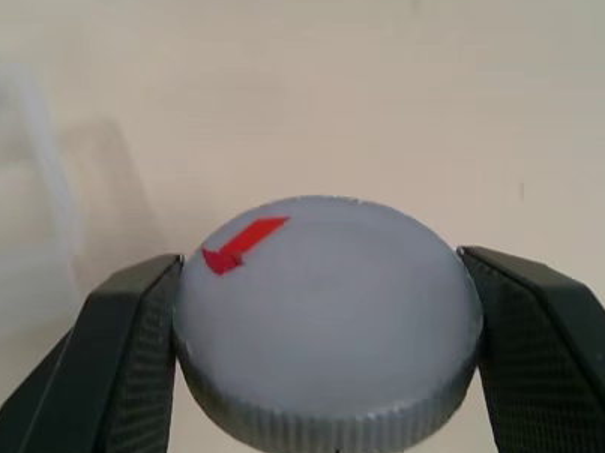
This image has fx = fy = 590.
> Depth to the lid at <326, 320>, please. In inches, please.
Close to 3.4 inches.
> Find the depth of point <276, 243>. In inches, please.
Somewhere near 3.9 inches.
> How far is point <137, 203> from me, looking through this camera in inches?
About 9.4 inches.
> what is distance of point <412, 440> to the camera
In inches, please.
I'd estimate 3.1 inches.
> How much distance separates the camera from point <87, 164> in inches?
About 9.8 inches.
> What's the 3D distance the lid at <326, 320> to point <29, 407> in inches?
Somewhere around 1.6 inches.
